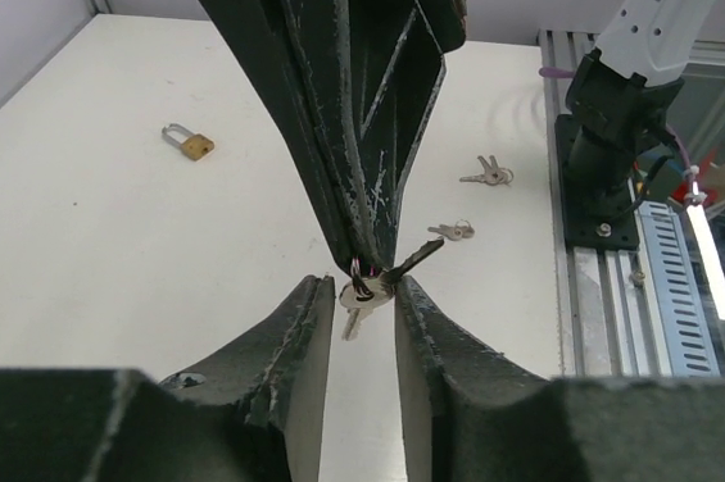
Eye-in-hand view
How far to the side of the end effector does the key @ (x=495, y=174) lie?
Options: right 145 millimetres | left 145 millimetres
=> right 145 millimetres
From the fingertips, how far forward (along the gripper axis) is the key @ (x=495, y=174)?
Options: 585 millimetres | 319 millimetres
=> 319 millimetres
